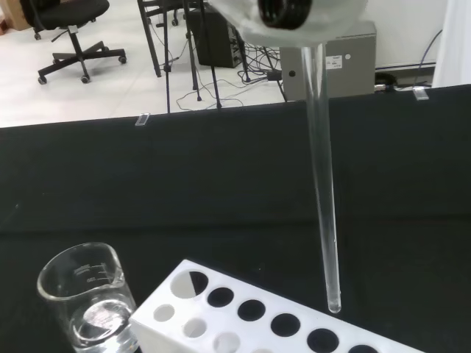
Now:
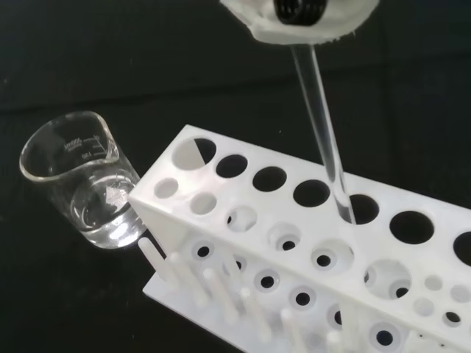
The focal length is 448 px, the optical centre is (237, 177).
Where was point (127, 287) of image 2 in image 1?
out of view
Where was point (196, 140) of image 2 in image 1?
[190, 273]
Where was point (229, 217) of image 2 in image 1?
[217, 341]
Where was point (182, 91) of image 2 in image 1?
[177, 227]
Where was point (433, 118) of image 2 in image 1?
[388, 268]
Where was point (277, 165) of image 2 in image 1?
[258, 299]
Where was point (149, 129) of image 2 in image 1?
[144, 258]
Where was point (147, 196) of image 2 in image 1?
[147, 319]
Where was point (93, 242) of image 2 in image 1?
out of view
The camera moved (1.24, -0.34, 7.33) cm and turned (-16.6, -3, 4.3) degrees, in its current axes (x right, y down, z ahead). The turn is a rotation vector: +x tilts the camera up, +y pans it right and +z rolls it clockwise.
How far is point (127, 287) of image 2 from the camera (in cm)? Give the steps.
Same point in image 1: out of view, so can't triangulate
Depth: about 35.5 cm
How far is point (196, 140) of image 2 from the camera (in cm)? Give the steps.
Same point in image 1: (190, 273)
Lens distortion: small
With the camera's turn undone = (190, 273) rotated by (16.6, 3, -4.3) degrees = (217, 144)
Parallax in x = 217 - 196 = 21 px
Pixels from centre = 217 - 237 = -20 px
Depth = (focal length * move right - pixels from centre * move ahead) / parallax = (448 * 1.24 - (-20) * 7.33) / 21 = (555.52 - (-146.6)) / 21 = 702.12 / 21 = 33.4 cm
